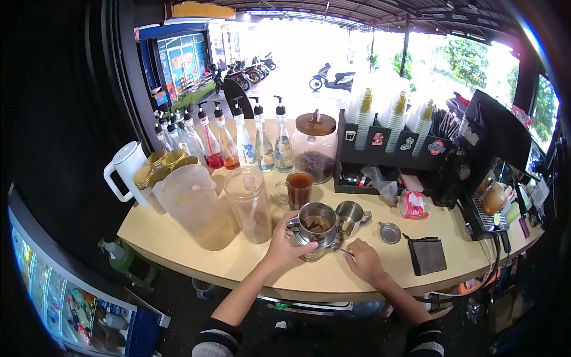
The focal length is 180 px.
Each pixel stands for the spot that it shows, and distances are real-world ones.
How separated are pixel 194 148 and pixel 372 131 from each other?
0.585 metres

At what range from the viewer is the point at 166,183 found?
1.172 ft

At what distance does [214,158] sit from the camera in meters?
0.711

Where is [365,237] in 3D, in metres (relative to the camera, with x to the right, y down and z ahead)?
(0.221, 0.153, 0.482)

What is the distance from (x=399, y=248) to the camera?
445 millimetres

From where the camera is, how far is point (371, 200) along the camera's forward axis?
0.577m

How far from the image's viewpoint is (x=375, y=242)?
466 millimetres

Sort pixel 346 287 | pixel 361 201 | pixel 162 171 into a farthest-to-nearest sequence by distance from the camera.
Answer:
pixel 361 201, pixel 162 171, pixel 346 287

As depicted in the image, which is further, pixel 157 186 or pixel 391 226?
pixel 391 226

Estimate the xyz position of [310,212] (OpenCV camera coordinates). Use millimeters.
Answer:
(48, 62, 400)

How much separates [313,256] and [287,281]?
93 millimetres

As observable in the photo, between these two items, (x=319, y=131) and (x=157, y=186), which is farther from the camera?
(x=319, y=131)

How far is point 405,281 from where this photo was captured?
0.377 meters

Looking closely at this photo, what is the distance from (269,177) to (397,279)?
21.54 inches

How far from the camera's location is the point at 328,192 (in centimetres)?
60.4

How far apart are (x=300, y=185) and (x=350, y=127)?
21.3 centimetres

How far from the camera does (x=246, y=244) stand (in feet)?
1.610

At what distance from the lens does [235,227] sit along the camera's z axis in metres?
0.518

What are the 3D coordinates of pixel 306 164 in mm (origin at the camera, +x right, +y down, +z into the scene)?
(60, -67, 623)

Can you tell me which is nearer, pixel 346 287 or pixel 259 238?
pixel 346 287

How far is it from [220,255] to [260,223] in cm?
15.2

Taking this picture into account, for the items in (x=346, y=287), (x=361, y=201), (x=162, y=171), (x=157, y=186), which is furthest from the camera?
(x=361, y=201)

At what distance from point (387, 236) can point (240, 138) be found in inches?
22.86
